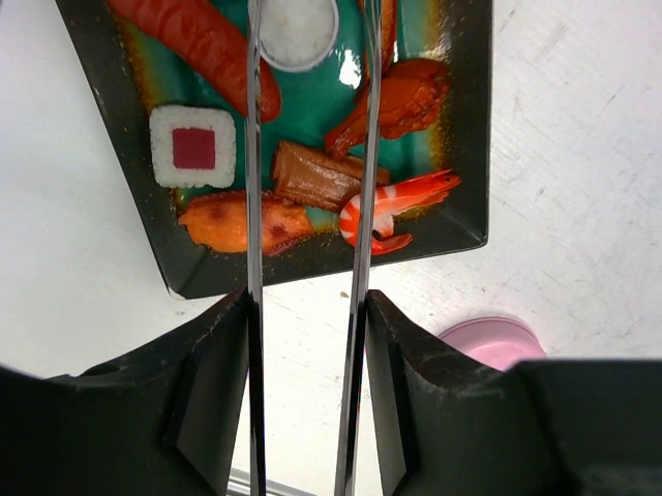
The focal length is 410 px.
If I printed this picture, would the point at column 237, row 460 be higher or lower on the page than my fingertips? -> Lower
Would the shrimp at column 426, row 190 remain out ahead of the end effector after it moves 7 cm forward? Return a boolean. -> True
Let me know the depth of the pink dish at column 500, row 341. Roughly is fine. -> 30 cm
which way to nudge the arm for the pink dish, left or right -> Right
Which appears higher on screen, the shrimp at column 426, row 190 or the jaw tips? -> The shrimp at column 426, row 190
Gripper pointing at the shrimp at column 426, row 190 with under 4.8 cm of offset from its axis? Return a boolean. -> False
